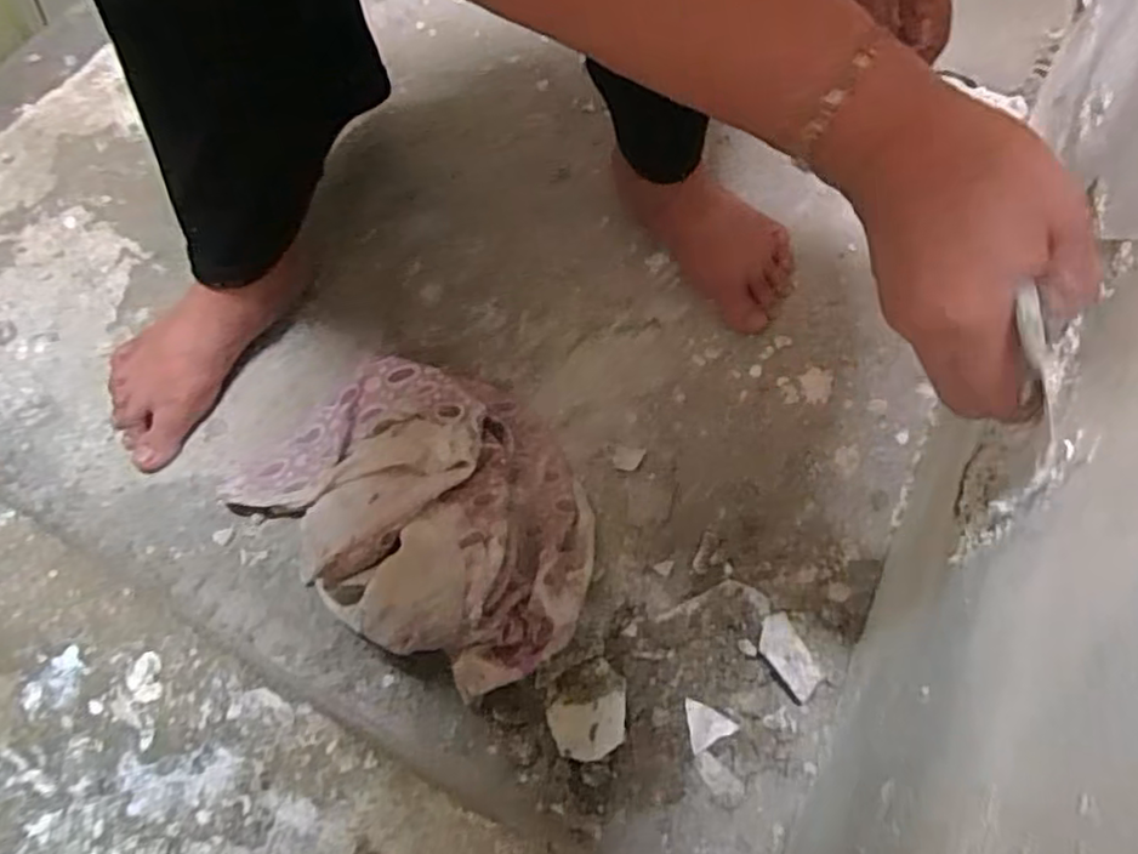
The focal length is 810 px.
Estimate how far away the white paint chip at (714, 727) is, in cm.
53.1
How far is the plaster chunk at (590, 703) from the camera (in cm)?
53.9
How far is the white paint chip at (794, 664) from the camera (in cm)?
55.0
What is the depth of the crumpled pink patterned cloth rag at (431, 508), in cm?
57.5
